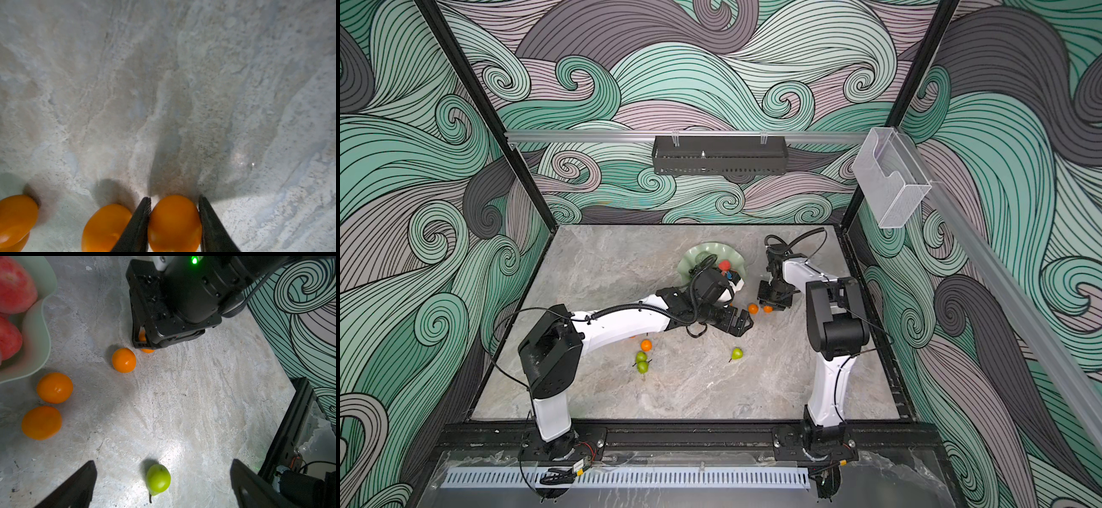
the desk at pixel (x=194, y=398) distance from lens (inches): 10.0
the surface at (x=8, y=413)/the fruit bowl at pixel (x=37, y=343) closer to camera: fruit bowl at pixel (x=37, y=343)
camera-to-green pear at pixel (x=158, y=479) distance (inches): 6.9
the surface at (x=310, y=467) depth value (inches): 13.8
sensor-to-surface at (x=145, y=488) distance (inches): 7.5
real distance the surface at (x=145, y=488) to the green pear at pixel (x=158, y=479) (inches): 1.3
